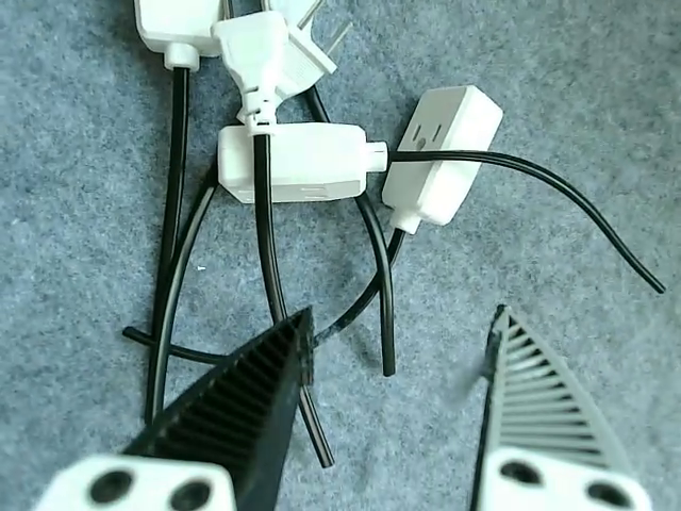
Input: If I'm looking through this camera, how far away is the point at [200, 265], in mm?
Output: 183
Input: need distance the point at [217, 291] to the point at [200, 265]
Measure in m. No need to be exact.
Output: 0.01
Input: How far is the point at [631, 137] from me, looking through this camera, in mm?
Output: 219
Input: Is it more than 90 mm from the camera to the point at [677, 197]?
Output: Yes.
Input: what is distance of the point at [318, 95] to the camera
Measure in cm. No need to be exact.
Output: 19
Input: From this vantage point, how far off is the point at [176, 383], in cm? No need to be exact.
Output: 18
